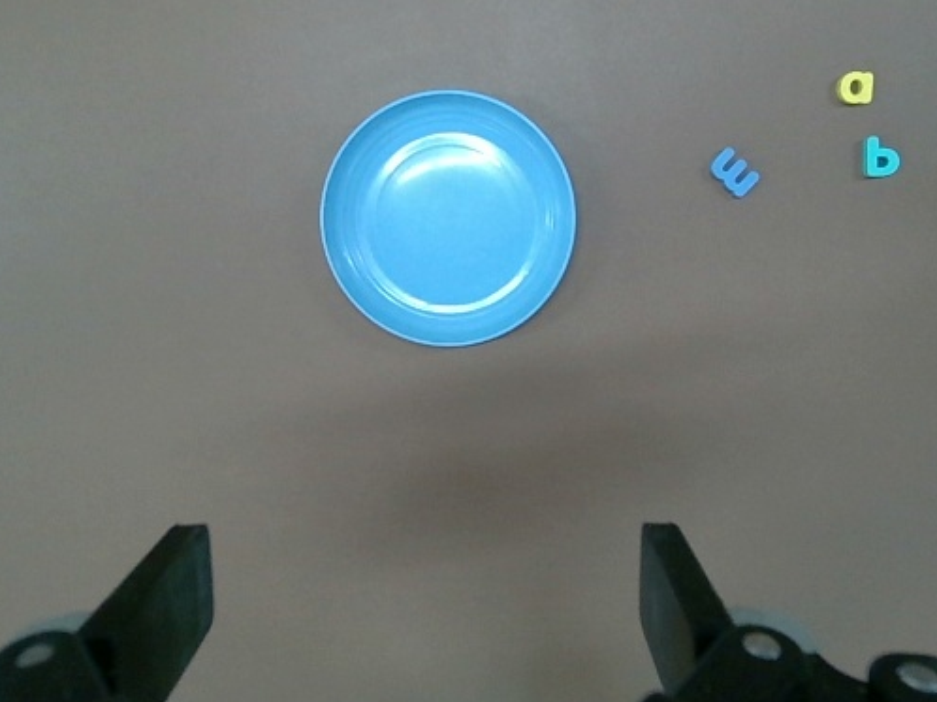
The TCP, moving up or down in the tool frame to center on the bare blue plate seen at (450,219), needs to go 2.4 inches up.
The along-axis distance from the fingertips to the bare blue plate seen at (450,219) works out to 16.7 inches.
